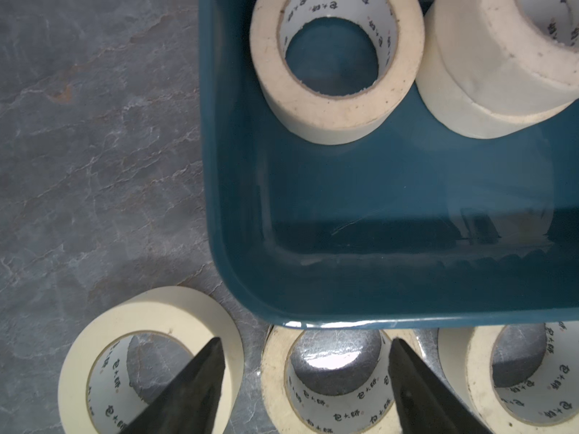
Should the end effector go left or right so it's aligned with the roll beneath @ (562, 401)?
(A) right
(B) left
A
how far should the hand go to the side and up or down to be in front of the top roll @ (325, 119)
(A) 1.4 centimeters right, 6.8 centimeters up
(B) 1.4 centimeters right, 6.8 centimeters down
A
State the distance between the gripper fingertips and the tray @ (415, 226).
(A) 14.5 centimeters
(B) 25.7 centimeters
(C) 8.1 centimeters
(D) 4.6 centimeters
A
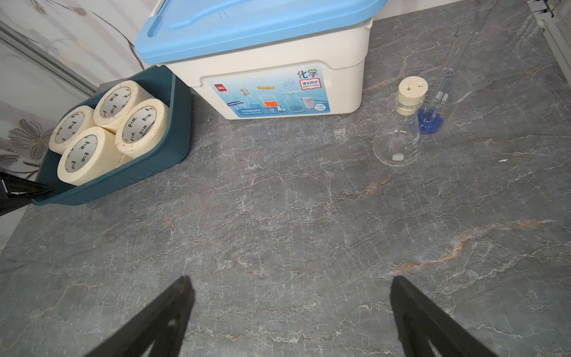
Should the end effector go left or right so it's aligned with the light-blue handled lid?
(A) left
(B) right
A
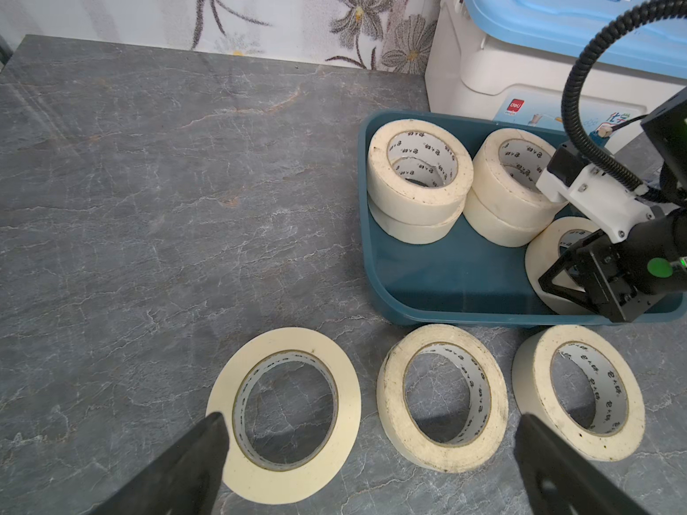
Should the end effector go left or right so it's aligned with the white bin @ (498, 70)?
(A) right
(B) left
A
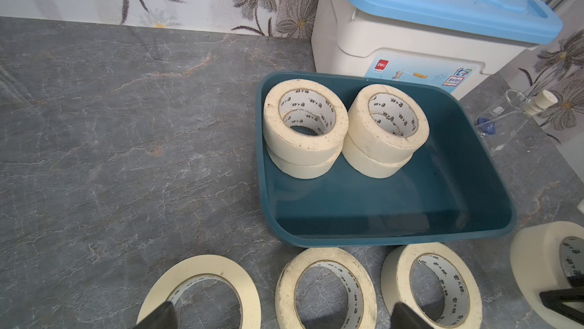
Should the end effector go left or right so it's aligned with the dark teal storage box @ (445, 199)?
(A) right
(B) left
A
